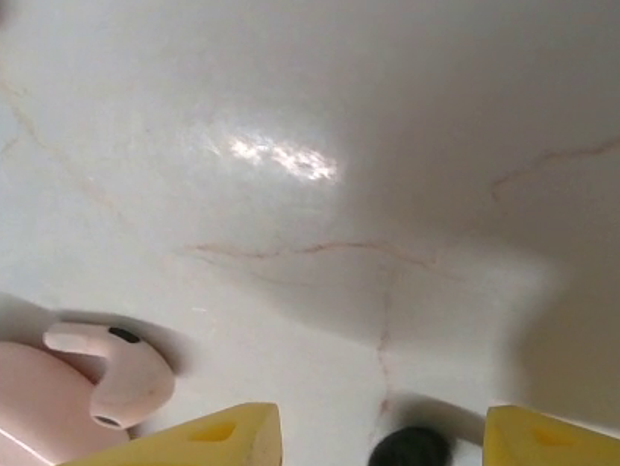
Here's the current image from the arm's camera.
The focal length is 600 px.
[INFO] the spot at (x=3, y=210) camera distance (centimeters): 12.5
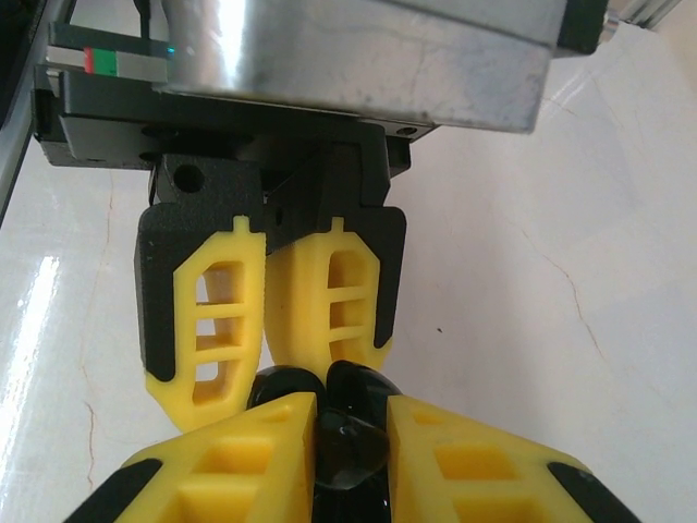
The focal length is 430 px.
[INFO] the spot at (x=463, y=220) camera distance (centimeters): 35.0
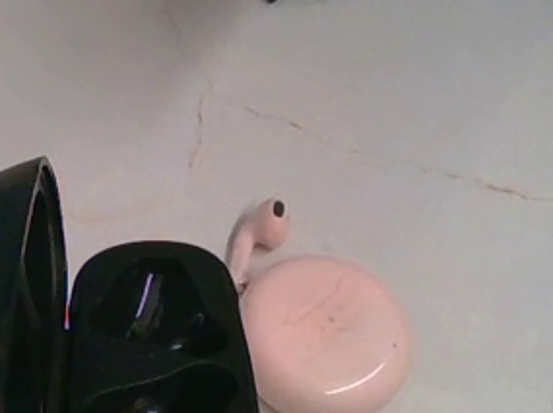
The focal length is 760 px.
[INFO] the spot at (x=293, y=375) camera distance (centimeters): 20.2
